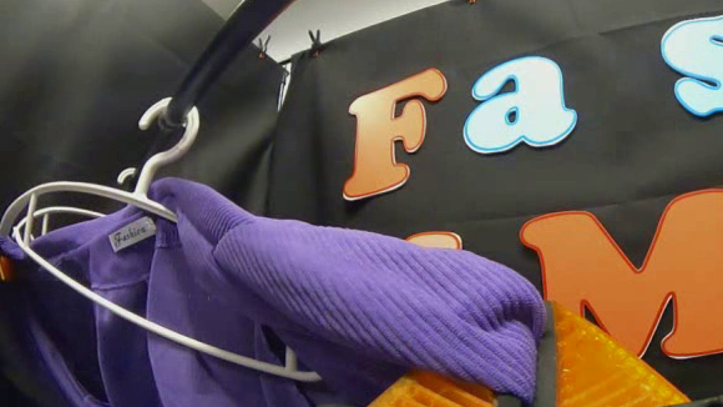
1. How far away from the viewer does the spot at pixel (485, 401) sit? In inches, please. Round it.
Close to 3 inches.
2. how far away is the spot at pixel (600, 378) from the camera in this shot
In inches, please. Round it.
It's 3 inches away.
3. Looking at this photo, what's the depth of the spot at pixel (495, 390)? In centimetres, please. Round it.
8 centimetres.
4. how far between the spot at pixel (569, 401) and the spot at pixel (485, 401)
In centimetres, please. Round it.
Somewhere around 2 centimetres.
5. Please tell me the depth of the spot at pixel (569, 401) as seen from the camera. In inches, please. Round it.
Close to 3 inches.
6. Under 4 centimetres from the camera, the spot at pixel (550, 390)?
No
